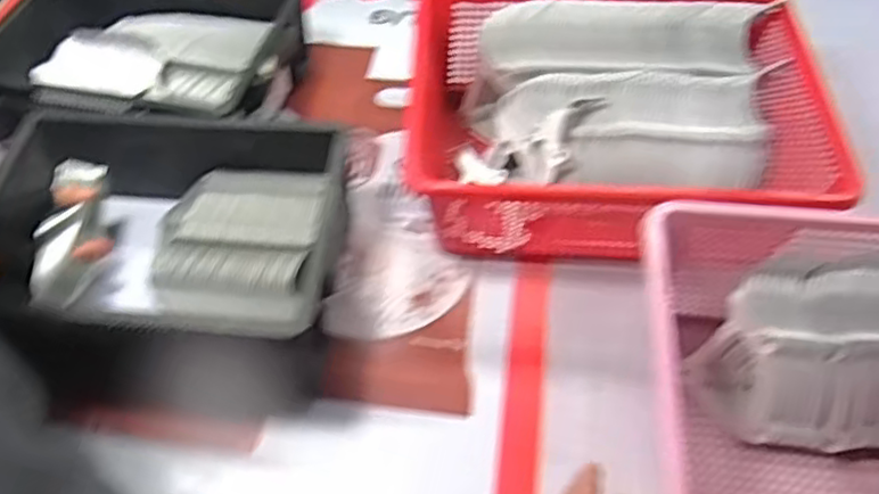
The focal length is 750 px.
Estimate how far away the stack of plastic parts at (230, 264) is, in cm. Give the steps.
Edge pixels: (150, 266), (324, 266)
True span ≈ 17.6 cm
Apparent span = 324 − 150 = 174 px
Depth = focal length × true span / apparent span = 750 × 17.6 / 174 = 75.9 cm
